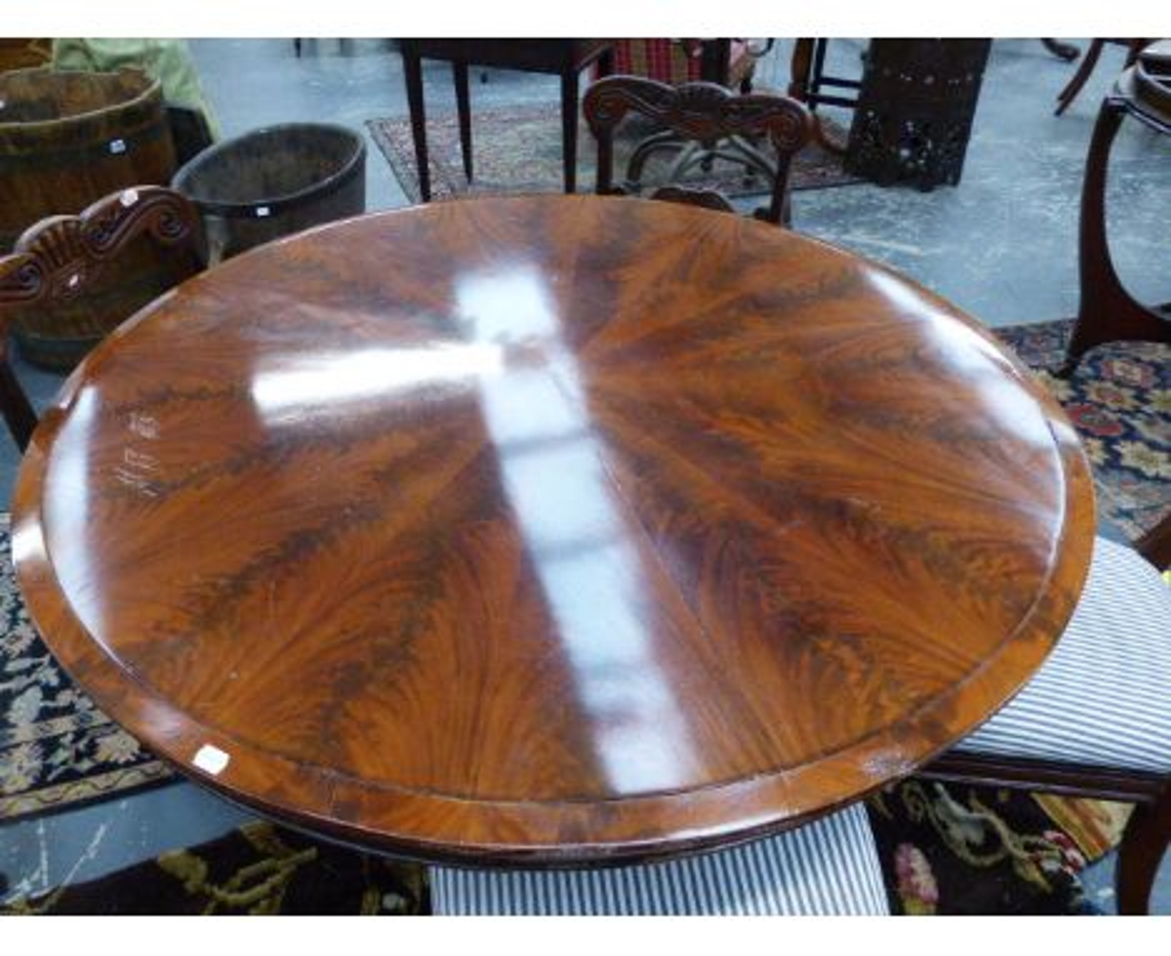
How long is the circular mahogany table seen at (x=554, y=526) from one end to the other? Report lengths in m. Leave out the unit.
1.21
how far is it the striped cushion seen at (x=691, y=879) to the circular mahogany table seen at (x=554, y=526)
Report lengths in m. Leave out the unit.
0.43
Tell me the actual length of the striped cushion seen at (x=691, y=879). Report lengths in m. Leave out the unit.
0.50
